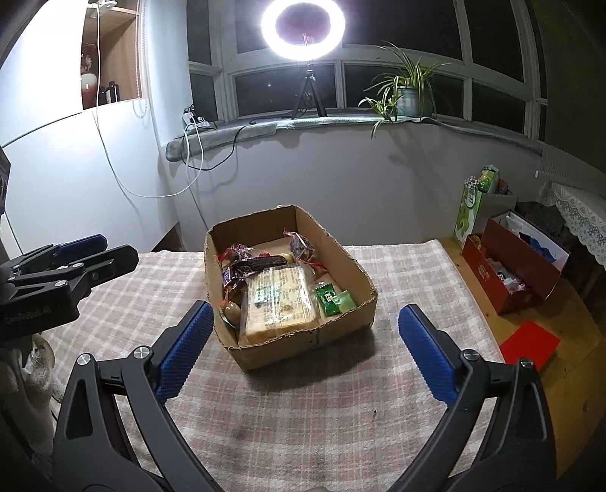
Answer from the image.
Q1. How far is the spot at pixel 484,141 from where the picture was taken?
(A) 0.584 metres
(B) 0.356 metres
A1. A

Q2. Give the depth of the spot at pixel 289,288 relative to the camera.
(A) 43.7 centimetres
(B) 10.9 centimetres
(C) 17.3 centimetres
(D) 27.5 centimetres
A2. D

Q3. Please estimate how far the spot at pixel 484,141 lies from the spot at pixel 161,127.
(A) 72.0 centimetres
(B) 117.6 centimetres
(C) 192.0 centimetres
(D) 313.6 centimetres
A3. B

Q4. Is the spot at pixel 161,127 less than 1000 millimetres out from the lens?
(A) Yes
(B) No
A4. A

